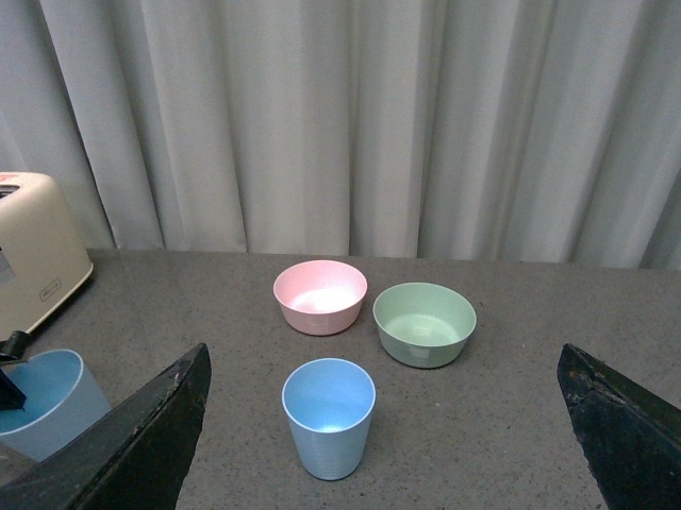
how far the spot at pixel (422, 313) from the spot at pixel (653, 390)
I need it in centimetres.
26 cm
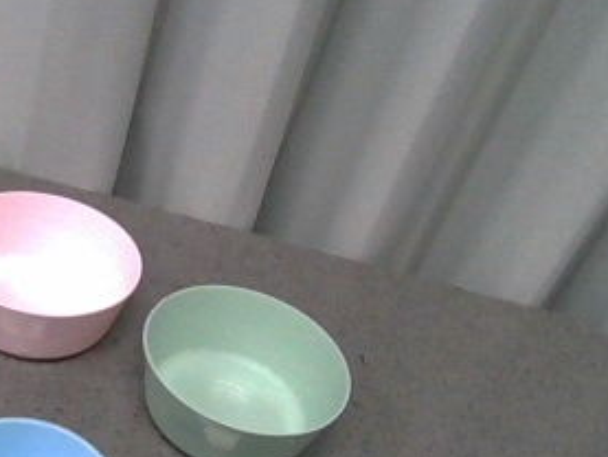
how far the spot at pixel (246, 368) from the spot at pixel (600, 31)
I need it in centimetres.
34 cm
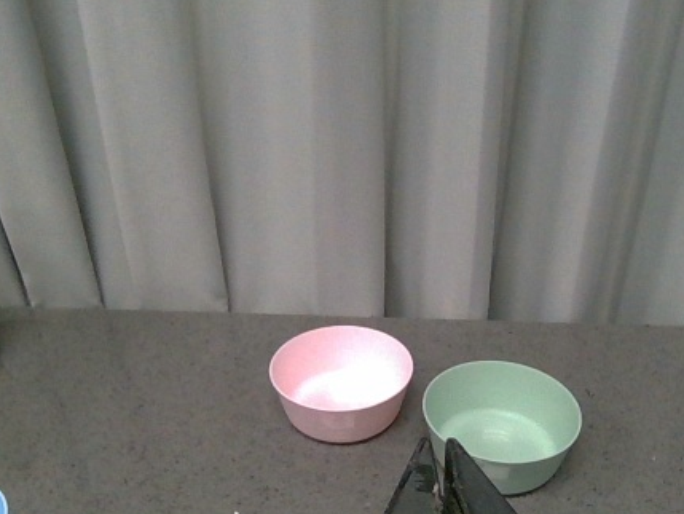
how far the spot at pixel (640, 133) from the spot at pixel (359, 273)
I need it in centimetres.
31 cm
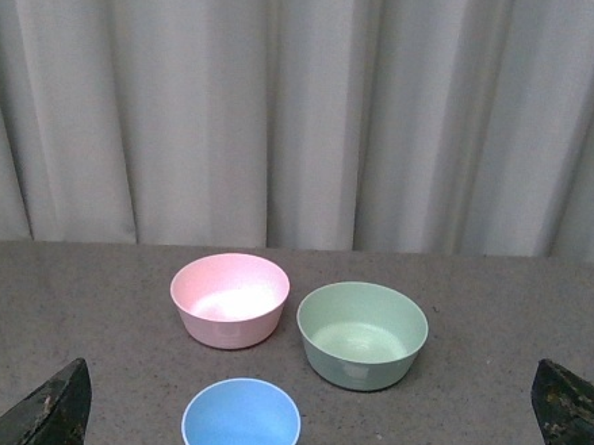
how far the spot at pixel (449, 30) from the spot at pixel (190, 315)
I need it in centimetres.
40 cm
